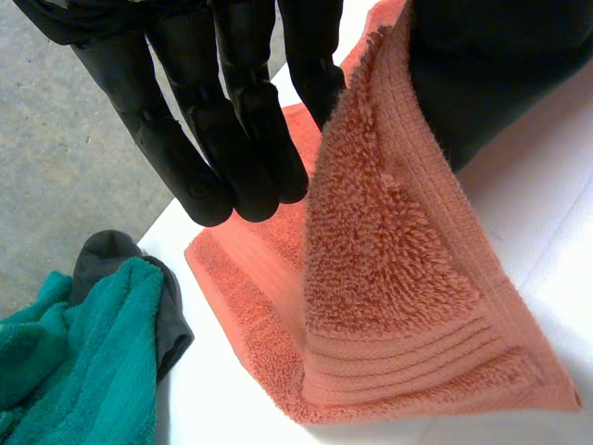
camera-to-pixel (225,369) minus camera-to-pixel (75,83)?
-0.257m
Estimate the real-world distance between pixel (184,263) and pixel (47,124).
0.308m
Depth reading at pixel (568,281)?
0.163m
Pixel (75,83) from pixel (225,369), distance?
0.475m
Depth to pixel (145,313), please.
0.312m
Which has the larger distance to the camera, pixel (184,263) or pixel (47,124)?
pixel (47,124)
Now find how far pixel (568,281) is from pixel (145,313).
0.298m
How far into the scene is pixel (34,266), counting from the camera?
0.547m
